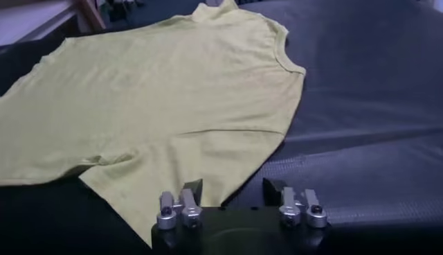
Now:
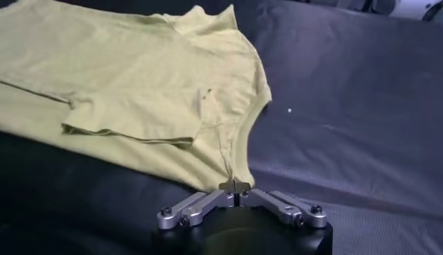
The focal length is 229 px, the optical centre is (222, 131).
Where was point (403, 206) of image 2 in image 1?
[411, 126]
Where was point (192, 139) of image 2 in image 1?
moved
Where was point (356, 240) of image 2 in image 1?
[379, 168]
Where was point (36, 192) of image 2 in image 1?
[59, 228]
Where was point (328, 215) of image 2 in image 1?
[344, 156]
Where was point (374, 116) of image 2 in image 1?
[354, 64]
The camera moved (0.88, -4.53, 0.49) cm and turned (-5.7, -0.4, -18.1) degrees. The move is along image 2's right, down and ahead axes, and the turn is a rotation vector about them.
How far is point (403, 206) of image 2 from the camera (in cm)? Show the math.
Same point in image 1: (411, 126)
Lens distortion: small
Without the rotation = (411, 126) rotated by (5.7, 0.4, 18.1) degrees = (408, 163)
Disparity in y = 163 - 206 = -43 px
Pixels from centre = 163 - 131 = 32 px
Depth = (focal length · move down - pixels from centre · move ahead) / disparity = (229 · (-4.53) - 32 · 0.49) / (-43) = (-1037.37 - 15.68) / (-43) = -1053.05 / (-43) = 24.5 cm
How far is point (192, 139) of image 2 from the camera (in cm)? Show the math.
Same point in image 1: it moved, so can't triangulate
Estimated depth ≈ 27.9 cm
